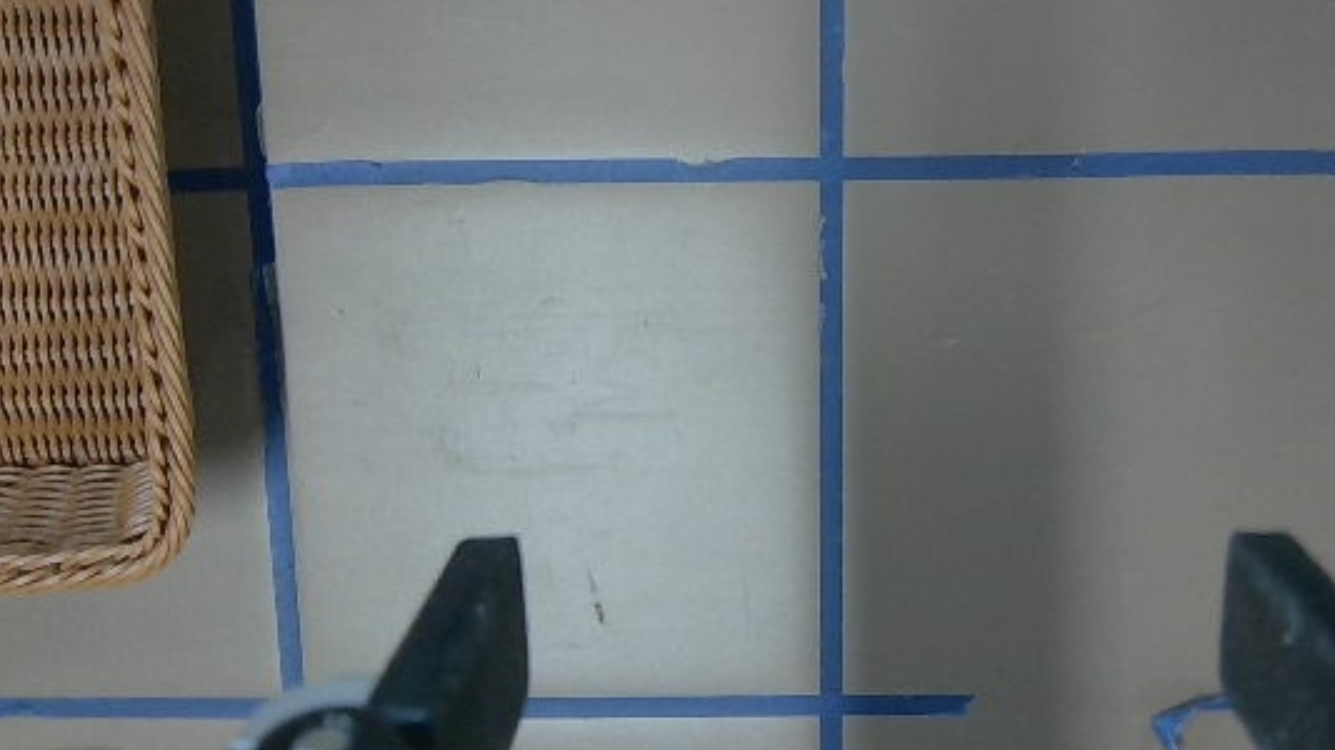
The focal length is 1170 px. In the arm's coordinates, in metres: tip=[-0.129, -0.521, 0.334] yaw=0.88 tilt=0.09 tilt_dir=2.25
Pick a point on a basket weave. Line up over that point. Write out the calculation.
Basket weave: pixel (81, 481)
Spot straight below the gripper: (821, 277)
Offset right in the picture ≈ -0.303 m
Offset up in the picture ≈ -0.075 m
Picture right, in the arm's axes = (cos(yaw), sin(yaw)) = (cos(0.88), sin(0.88)) = (0.637, 0.771)
Picture up, in the arm's axes = (-sin(yaw), cos(yaw)) = (-0.771, 0.637)
Move = offset right * picture right + offset up * picture up = -0.303 * (0.637, 0.771) + (-0.075) * (-0.771, 0.637) = (-0.135, -0.281) m
Target = tip + move = (-0.129, -0.521) + (-0.135, -0.281) = (-0.264, -0.802) m
Length of the move = sqrt((-0.135)^2 + (-0.281)^2) = 0.312 m
Lined up before the move (within 0.02 m)? 0.312 >= 0.02, so no
